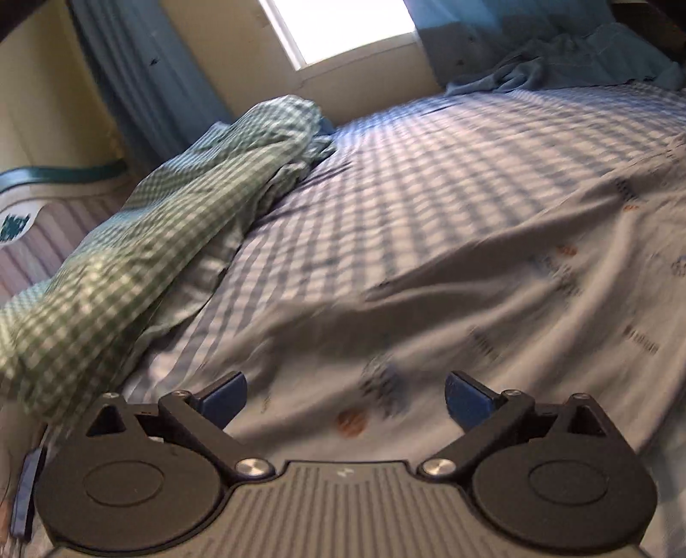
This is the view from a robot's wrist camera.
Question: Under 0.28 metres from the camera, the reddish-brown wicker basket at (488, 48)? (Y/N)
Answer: I can't spot any reddish-brown wicker basket.

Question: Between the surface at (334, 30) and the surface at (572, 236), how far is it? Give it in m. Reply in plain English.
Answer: Around 1.29 metres.

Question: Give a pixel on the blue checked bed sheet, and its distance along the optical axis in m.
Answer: (428, 163), 0.43 metres

